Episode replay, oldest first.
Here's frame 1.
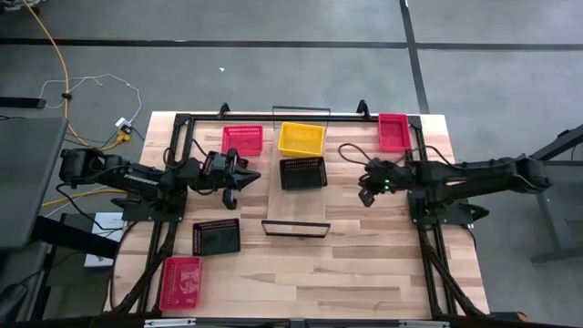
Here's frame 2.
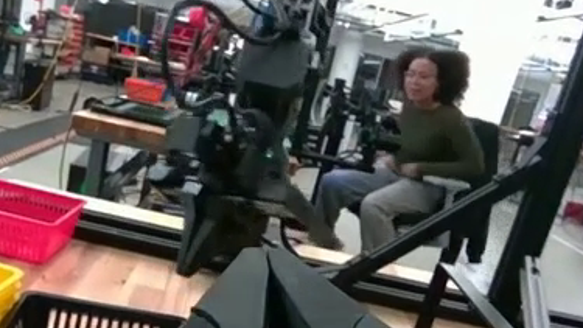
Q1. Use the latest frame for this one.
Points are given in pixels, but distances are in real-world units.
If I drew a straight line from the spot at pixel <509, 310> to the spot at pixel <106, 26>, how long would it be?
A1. 448.0 cm

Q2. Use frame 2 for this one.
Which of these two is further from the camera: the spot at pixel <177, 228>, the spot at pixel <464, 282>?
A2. the spot at pixel <177, 228>

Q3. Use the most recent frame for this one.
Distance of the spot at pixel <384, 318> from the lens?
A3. 65.0 cm

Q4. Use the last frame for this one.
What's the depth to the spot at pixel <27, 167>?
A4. 302.4 cm

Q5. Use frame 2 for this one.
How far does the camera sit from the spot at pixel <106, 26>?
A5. 445.0 cm

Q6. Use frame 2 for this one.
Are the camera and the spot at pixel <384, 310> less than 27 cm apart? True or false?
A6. false

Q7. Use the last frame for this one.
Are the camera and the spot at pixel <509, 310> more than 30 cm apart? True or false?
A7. true

